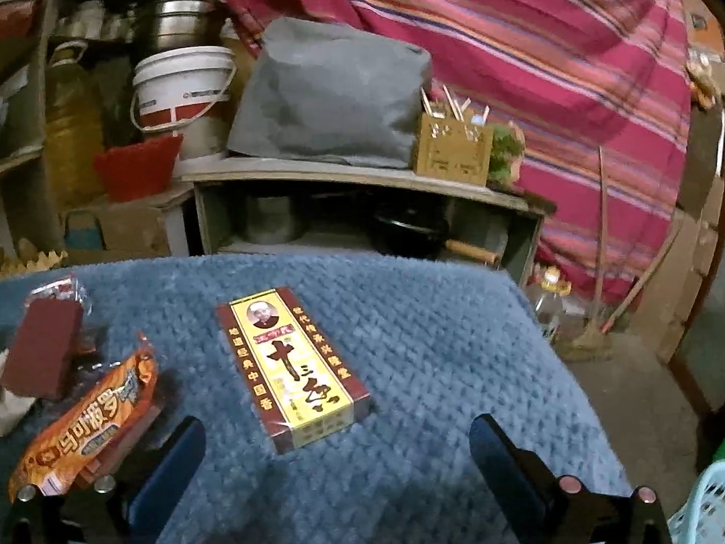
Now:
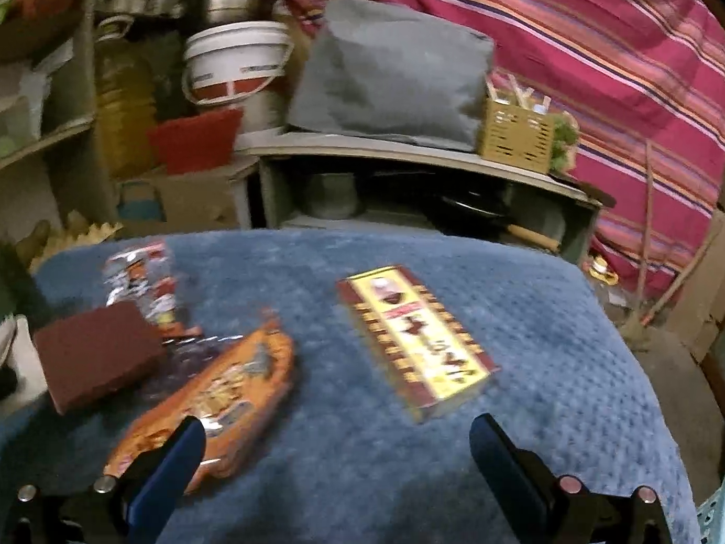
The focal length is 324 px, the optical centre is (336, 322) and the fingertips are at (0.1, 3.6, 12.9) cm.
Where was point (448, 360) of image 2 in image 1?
[310, 386]
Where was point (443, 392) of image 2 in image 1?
[296, 420]
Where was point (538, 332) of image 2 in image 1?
[440, 351]
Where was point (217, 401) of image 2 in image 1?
[91, 422]
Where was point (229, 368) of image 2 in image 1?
[103, 392]
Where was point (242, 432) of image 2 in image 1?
[107, 454]
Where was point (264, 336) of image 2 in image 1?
[136, 362]
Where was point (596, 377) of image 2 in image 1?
[508, 397]
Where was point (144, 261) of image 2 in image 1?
[56, 295]
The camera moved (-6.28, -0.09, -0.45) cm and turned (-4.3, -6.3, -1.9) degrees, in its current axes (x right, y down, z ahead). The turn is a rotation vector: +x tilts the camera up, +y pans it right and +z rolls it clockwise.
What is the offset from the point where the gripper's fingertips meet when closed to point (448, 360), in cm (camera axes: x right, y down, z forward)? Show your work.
In image 1: (310, 386)
Lens distortion: small
Corrected for the turn = (310, 386) rotated by (4.3, 6.3, 1.9) degrees = (344, 361)
Disparity in x = 344 − 448 = -104 px
Pixels from centre = 344 − 336 = 8 px
Depth = (focal length × move right − pixels from centre × move ahead) / disparity = (324 × (-6.28) − 8 × (-0.45)) / (-104) = (-2034.72 − (-3.6)) / (-104) = -2031.12 / (-104) = 19.5 cm
Right of the camera ≈ 7.1 cm
Down from the camera ≈ 2.4 cm
From the fingertips = (right, down, depth) − fingertips = (7.1, 2.4, 19.5) − (0.1, 3.6, 12.9) = (7.0, -1.2, 6.6) cm
Between the fingers? no
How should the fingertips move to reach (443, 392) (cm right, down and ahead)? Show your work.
In image 1: (296, 420)
Lens distortion: small
Corrected for the turn = (296, 420) rotated by (4.3, 6.3, 1.9) degrees = (330, 393)
Disparity in x = 330 − 443 = -113 px
Pixels from centre = 330 − 336 = -6 px
Depth = (focal length × move right − pixels from centre × move ahead) / disparity = (324 × (-6.28) − (-6) × (-0.45)) / (-113) = (-2034.72 − 2.7) / (-113) = -2037.42 / (-113) = 18.0 cm
Right of the camera ≈ 6.3 cm
Down from the camera ≈ 4.1 cm
From the fingertips = (right, down, depth) − fingertips = (6.3, 4.1, 18.0) − (0.1, 3.6, 12.9) = (6.2, 0.5, 5.1) cm
Between the fingers? no
